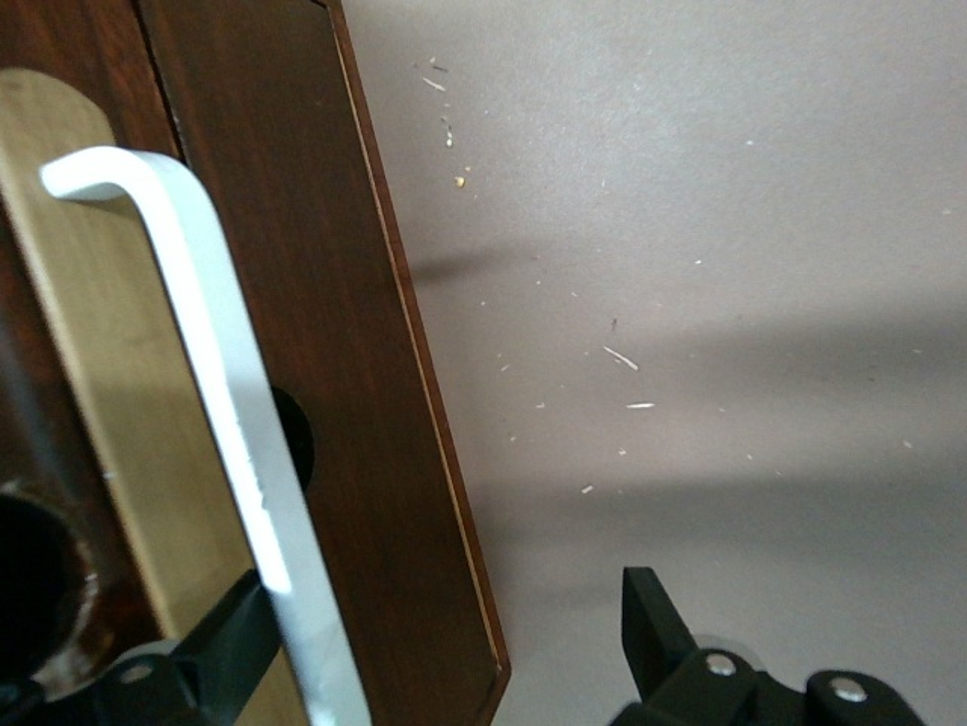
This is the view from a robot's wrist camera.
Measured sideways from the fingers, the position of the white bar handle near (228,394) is 4.5 centimeters to the left.
